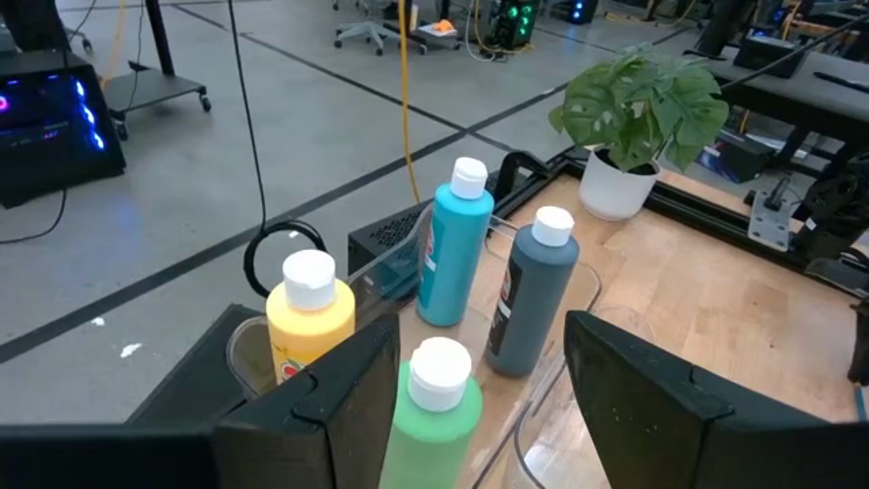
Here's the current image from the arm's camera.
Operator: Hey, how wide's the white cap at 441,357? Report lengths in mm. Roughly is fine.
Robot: 26
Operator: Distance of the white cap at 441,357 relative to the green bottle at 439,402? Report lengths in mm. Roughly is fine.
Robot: 20
